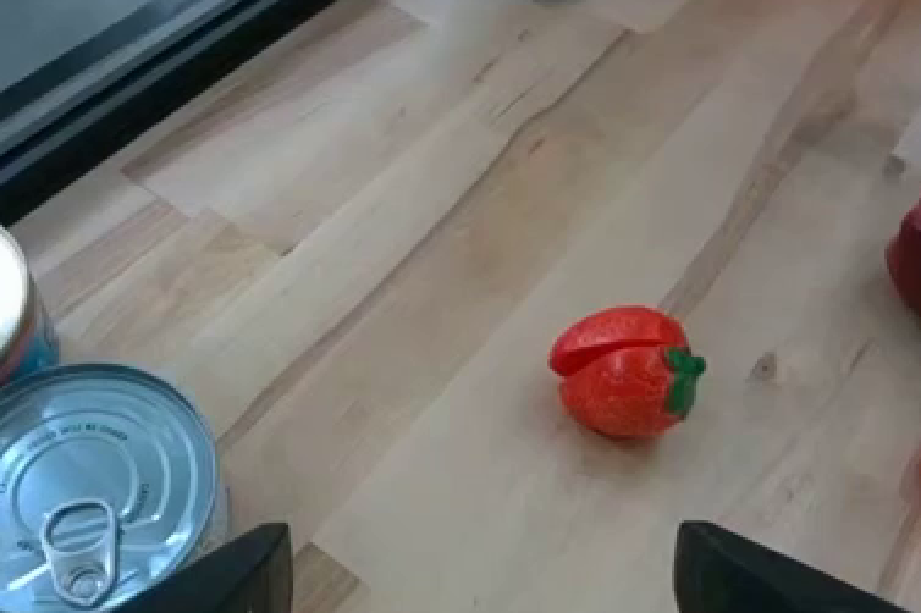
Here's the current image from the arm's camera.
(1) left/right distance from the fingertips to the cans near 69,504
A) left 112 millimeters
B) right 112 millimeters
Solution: A)
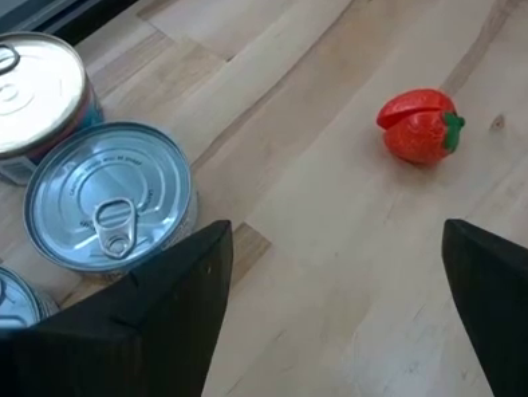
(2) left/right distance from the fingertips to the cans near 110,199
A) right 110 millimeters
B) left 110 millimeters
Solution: B)
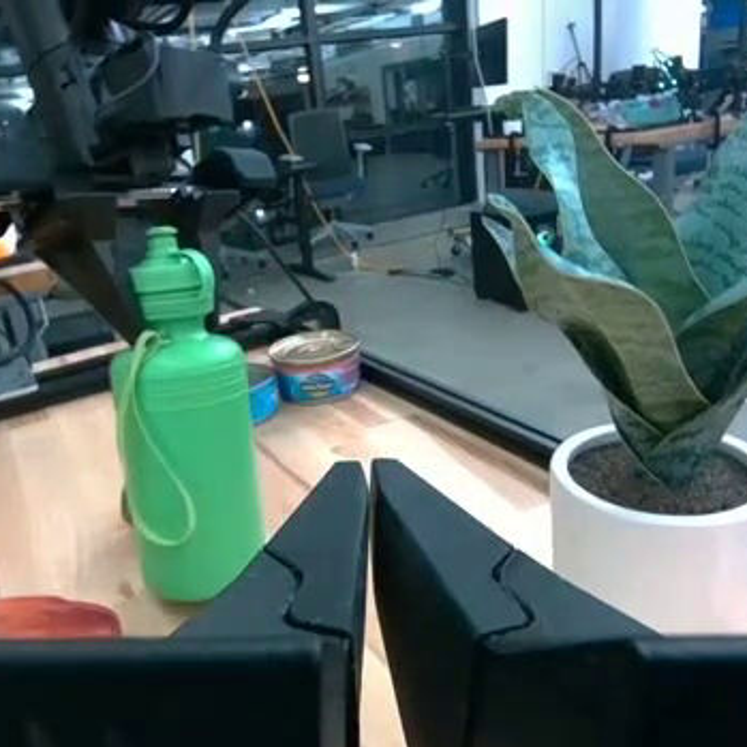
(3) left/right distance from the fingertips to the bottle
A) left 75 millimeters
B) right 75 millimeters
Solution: A)
